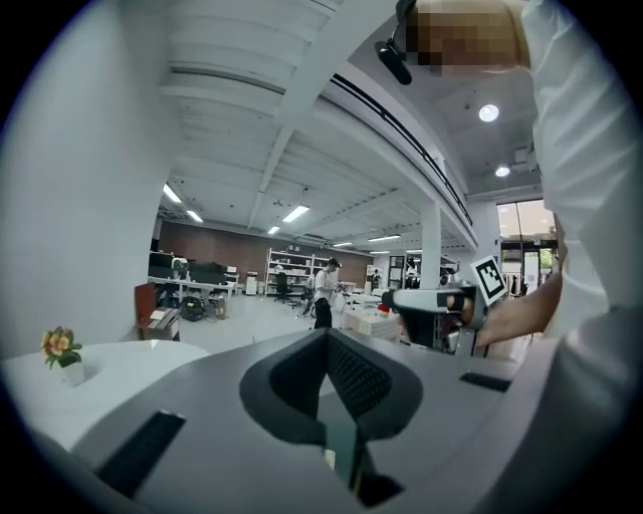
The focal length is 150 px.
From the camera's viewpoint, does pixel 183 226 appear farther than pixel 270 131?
Yes

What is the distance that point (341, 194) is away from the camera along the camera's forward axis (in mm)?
2804

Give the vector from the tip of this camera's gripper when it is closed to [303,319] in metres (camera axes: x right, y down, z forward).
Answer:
(-0.509, 1.570, 3.639)

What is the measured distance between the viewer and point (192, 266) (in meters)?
2.780

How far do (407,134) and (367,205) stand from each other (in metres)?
1.567

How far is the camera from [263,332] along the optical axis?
2.720 meters

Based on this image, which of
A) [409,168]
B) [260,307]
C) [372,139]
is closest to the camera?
[372,139]

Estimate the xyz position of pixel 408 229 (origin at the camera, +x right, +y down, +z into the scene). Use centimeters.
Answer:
(247.0, -81.3, 403.6)

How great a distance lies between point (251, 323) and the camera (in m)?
3.020

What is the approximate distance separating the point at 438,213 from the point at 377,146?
1679 mm

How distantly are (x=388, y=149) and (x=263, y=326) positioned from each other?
3728 millimetres

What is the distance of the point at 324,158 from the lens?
6.102 feet

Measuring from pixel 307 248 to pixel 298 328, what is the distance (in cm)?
278.2

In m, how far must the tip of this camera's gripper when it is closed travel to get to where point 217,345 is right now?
2.798

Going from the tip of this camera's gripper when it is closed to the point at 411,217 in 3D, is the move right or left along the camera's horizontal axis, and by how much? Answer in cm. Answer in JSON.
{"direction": "right", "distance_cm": 222.3}

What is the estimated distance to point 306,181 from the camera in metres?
2.446

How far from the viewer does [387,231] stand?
4.486m

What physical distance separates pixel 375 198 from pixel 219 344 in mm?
3780

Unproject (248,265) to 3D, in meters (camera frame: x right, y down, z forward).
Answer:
(-2.734, 0.303, 5.231)

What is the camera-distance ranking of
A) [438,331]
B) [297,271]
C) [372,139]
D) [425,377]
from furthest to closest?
[297,271] > [372,139] > [438,331] > [425,377]

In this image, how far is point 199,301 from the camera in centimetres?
265.0

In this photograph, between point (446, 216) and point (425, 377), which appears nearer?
point (425, 377)

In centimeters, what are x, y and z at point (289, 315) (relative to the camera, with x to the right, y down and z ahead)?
(-90.6, 159.0, 391.4)

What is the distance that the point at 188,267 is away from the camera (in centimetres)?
281.3

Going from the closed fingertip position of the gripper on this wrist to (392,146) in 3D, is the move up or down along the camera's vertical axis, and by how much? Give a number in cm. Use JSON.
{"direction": "up", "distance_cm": 136.5}

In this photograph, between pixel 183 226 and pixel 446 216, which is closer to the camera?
pixel 446 216

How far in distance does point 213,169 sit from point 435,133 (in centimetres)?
476.7
